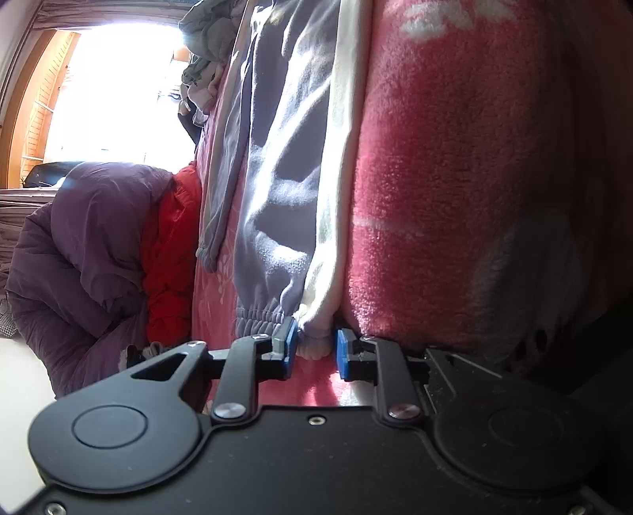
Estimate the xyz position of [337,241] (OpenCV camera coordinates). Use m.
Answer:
(0.008, -0.007, 0.133)

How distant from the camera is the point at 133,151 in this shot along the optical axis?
2917 millimetres

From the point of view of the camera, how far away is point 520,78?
7.2cm

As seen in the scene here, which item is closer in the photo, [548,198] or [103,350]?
[548,198]

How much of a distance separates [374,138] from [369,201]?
0.03 m

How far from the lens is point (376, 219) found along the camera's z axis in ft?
0.37

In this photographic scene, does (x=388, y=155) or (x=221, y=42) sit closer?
(x=388, y=155)

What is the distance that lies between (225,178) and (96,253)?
0.45 meters

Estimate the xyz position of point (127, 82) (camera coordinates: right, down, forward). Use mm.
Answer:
(-2284, -2077, 2525)

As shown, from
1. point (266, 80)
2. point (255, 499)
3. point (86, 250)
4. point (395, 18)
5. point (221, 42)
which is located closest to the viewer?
point (255, 499)

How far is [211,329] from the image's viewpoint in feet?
1.33

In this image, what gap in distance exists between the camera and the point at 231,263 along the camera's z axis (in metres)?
0.33

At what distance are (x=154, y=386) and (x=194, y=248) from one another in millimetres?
601

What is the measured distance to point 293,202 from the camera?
180 millimetres

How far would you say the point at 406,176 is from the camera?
104 mm

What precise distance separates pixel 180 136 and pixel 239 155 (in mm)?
3480

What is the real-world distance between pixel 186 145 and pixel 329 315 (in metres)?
3.70

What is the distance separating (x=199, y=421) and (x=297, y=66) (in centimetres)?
23.9

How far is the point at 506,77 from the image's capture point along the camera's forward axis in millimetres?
75

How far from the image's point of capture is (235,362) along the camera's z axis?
0.08m

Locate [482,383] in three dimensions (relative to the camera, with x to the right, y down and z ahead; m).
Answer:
(0.044, 0.034, 0.065)

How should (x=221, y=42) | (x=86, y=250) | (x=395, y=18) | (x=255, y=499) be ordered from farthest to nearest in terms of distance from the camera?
(x=221, y=42), (x=86, y=250), (x=395, y=18), (x=255, y=499)
